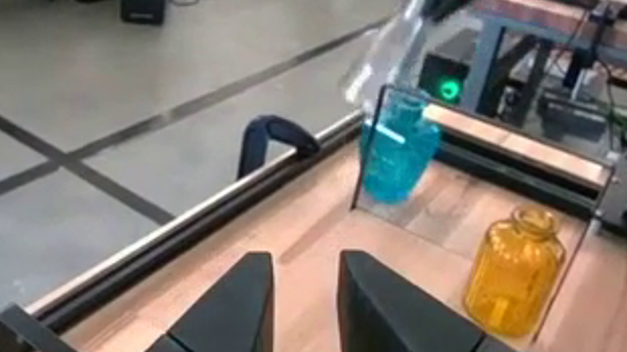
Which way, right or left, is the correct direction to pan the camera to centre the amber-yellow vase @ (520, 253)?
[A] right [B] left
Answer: A
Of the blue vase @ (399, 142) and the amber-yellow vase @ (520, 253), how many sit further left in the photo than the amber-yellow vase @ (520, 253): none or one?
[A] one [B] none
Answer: A
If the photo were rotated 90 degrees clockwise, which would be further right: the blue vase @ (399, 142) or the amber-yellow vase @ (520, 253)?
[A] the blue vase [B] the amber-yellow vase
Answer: A
